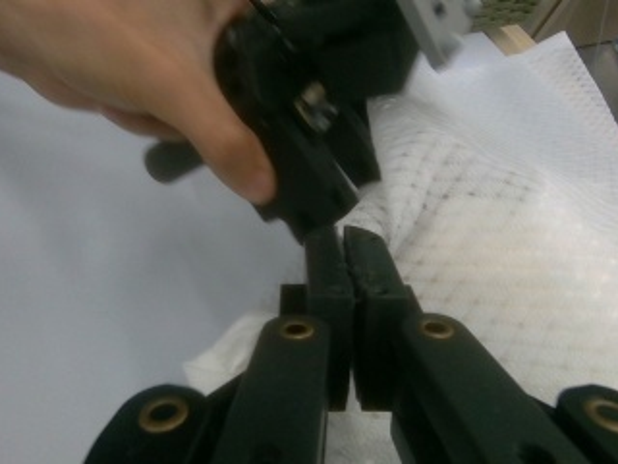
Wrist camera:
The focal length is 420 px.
**Question:** So how far is the point at (182, 263) from the point at (201, 132), in cm? Number only.
**Answer:** 13.2

**Question:** Determine whether the point at (153, 60) or the point at (182, 263) is closer to the camera.
**Answer:** point at (153, 60)

**Question:** Tell me the distance from the viewpoint to the point at (136, 55). [cm] Number only.
**Answer:** 13.6

**Question:** depth from camera for the point at (201, 132)
[cm] Number only.
**Answer:** 14.3

**Question:** whats closer to the camera the point at (20, 345) or the point at (557, 161)
**Answer:** point at (20, 345)

**Question:** From the camera, how far is the point at (4, 275), in cm? Number only.
**Answer:** 23.0

